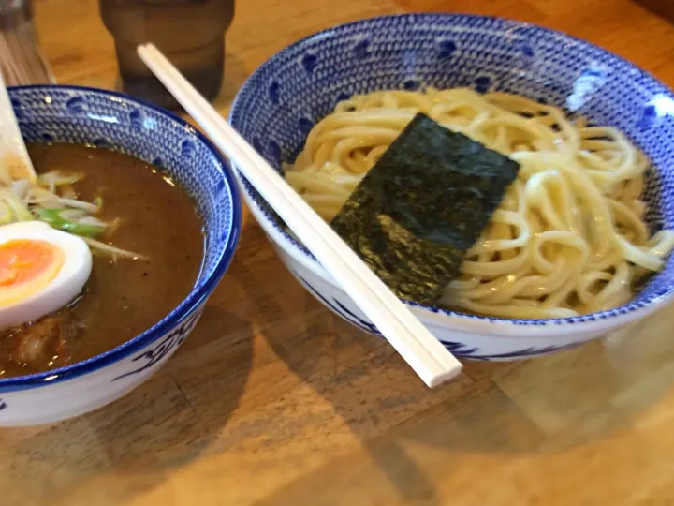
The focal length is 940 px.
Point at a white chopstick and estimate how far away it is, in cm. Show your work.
Position in the image: (315, 232)
Edges: (140, 47), (446, 379)
Size in pixels = √((446 − 140)² + (379 − 47)²) = 452 px
Actual size ≈ 15.4 cm
Depth = focal length × actual size / size in pixels = 940 × 15.4 / 452 = 32.0 cm
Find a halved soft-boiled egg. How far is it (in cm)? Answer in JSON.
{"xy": [7, 277], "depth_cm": 35.0}
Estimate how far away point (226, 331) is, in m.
0.380
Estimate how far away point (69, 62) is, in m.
0.531
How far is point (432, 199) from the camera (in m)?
0.381
